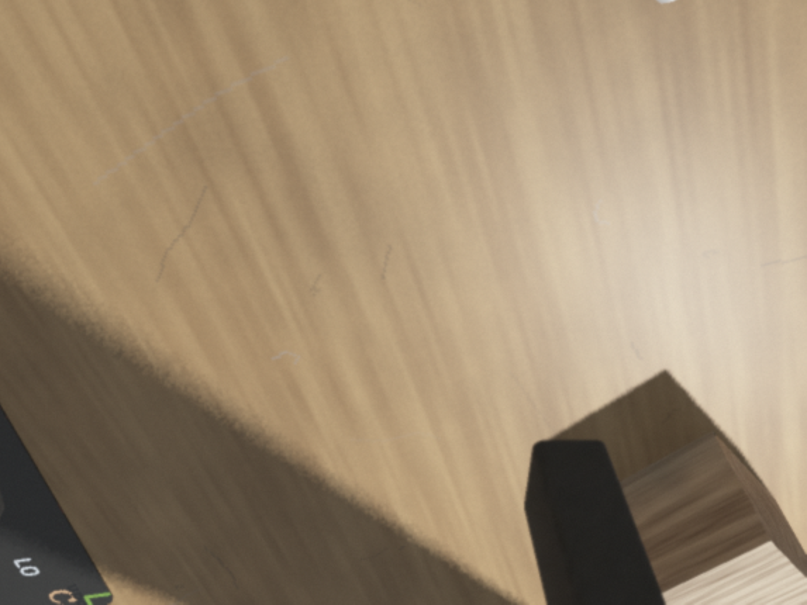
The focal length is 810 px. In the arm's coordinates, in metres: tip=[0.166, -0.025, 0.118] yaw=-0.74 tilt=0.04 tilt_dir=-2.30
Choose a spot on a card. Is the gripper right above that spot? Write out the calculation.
Card: pixel (30, 521)
Where the gripper would land: (308, 127)
Error right in the image ≈ -0.082 m
Error up in the image ≈ -0.117 m
Image right, in the arm's axes = (cos(yaw), sin(yaw)) = (cos(-0.74), sin(-0.74)) = (0.738, -0.674)
Image up, in the arm's axes = (-sin(yaw), cos(yaw)) = (0.674, 0.738)
Move = error right × image right + error up × image up = -0.082 × (0.738, -0.674) + (-0.117) × (0.674, 0.738) = (-0.139, -0.031) m
Goal = tip + move = (0.166, -0.025) + (-0.139, -0.031) = (0.027, -0.056) m
Distance to move = √((-0.139)² + (-0.031)²) = 0.142 m
Lined up (within 0.02 m)? 0.142 ≥ 0.02, so no
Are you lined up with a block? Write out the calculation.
Block: pixel (714, 531)
Where the gripper would land: (308, 127)
Error right in the image ≈ 0.094 m
Error up in the image ≈ -0.090 m
Image right, in the arm's axes = (cos(yaw), sin(yaw)) = (cos(-0.74), sin(-0.74)) = (0.738, -0.674)
Image up, in the arm's axes = (-sin(yaw), cos(yaw)) = (0.674, 0.738)
Move = error right × image right + error up × image up = 0.094 × (0.738, -0.674) + (-0.090) × (0.674, 0.738) = (0.009, -0.130) m
Goal = tip + move = (0.166, -0.025) + (0.009, -0.130) = (0.175, -0.155) m
Distance to move = √(0.009² + (-0.130)²) = 0.130 m
Lined up (within 0.02 m)? 0.130 ≥ 0.02, so no
